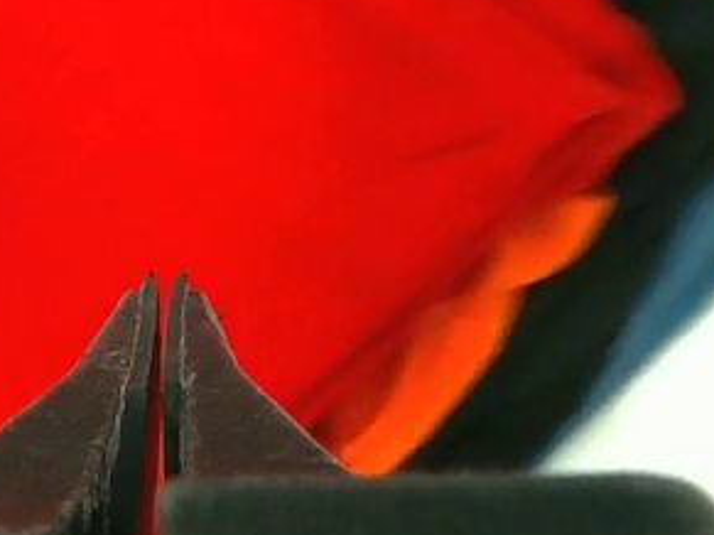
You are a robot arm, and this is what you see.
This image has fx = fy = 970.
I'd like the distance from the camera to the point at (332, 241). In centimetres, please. Depth: 22.2 centimetres.
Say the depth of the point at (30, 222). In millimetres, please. 261 millimetres, roughly.
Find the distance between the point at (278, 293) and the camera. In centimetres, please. 22.9 centimetres, roughly.
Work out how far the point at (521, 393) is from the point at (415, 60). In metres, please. I'd say 0.086 metres.
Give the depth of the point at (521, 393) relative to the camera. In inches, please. Its depth is about 9.6 inches.
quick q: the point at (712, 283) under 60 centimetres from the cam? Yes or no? Yes
